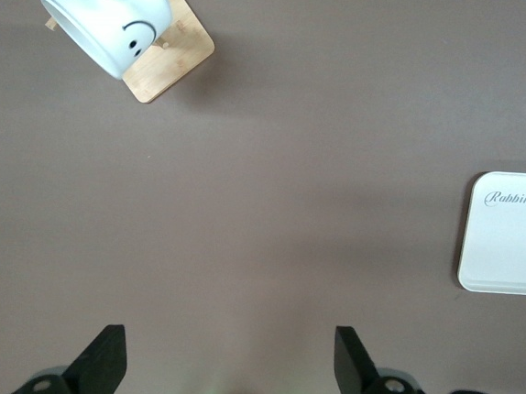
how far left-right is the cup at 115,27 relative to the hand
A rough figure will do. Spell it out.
Left by one hundred nineteen millimetres.
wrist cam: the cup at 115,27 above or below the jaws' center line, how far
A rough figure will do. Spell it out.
Up by two hundred eighteen millimetres.
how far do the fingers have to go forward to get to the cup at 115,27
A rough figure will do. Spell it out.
One hundred eighty-four millimetres.
